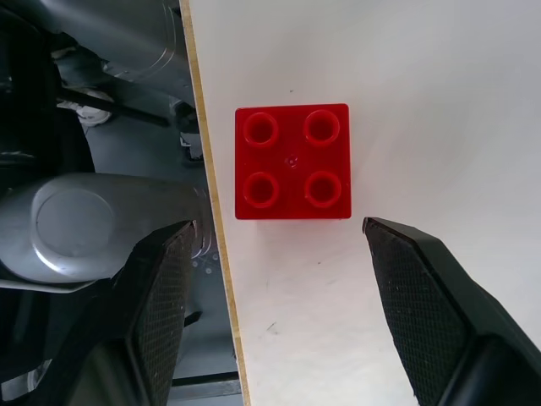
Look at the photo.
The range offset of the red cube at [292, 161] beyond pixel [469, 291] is 1.4 inches.
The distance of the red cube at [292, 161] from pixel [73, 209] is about 8.1 inches.
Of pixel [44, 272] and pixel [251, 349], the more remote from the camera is pixel [44, 272].
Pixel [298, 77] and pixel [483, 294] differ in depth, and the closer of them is pixel [483, 294].
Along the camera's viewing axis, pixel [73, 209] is 9.5 inches out.
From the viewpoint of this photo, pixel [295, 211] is 3.8 inches away.
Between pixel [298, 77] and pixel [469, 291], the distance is 4.1 inches.
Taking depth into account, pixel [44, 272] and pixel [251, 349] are 7.4 inches apart.
